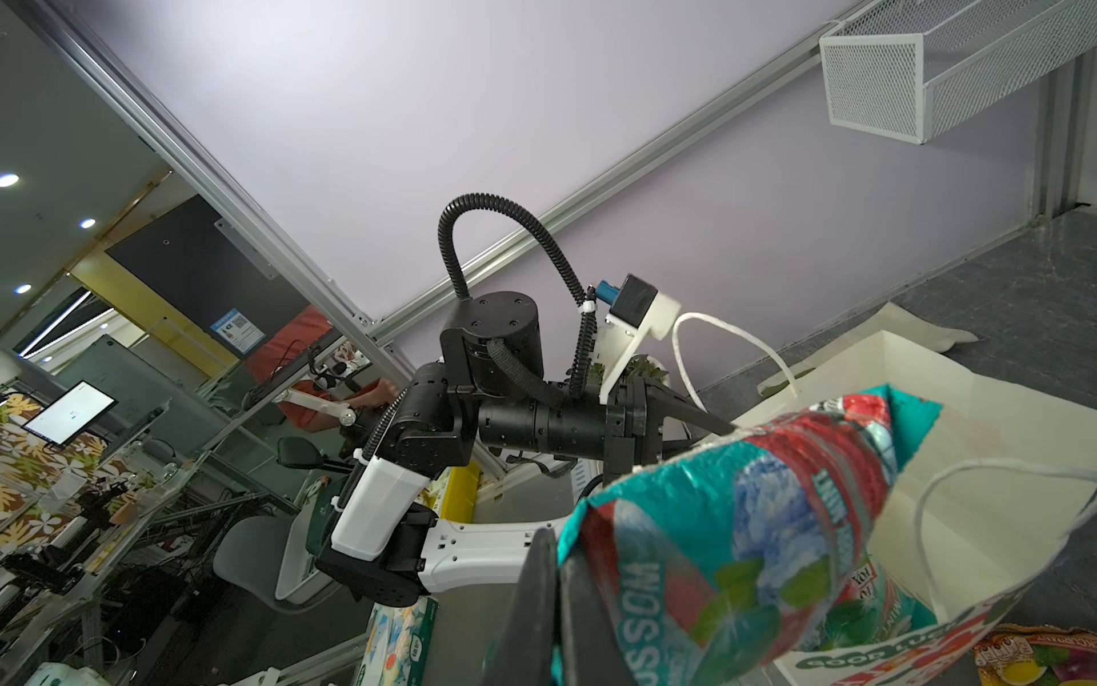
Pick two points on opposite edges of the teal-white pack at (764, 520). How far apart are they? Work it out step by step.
Real size ~ 5.4 cm
Opposite edges: (730, 441), (813, 631)
Size in the image = sqrt((813 - 730)**2 + (631 - 441)**2) = 207 px
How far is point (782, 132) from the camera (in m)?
0.531
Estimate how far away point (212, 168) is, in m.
0.511
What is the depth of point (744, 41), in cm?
48.0
